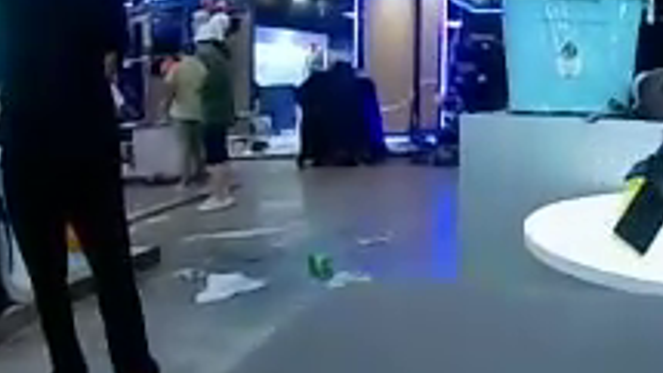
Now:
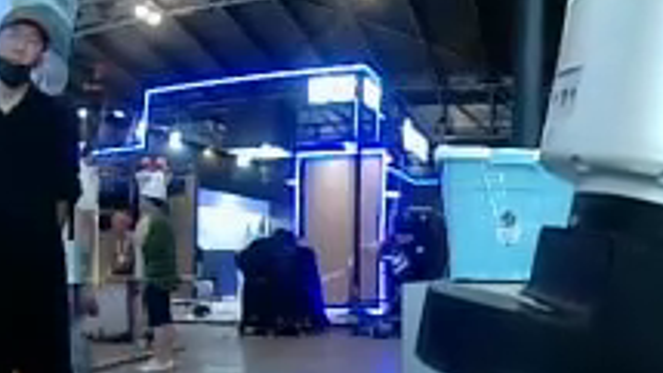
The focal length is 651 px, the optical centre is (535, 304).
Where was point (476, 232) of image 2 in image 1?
[537, 64]
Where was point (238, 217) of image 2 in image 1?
[296, 51]
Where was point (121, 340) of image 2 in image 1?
[177, 182]
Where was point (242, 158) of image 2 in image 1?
out of view
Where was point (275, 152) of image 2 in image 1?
out of view
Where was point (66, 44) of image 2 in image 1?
out of view
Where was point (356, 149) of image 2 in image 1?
out of view
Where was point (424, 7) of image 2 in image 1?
out of view
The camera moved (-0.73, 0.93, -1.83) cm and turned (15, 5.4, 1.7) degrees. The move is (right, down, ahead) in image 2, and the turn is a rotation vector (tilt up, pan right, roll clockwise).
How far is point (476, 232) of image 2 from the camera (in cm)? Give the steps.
Match in image 1: (537, 64)
Lens distortion: too large to triangulate
Depth: about 152.3 cm
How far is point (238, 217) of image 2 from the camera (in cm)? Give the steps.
Match in image 1: (296, 51)
Lens distortion: too large to triangulate
Depth: about 584.0 cm
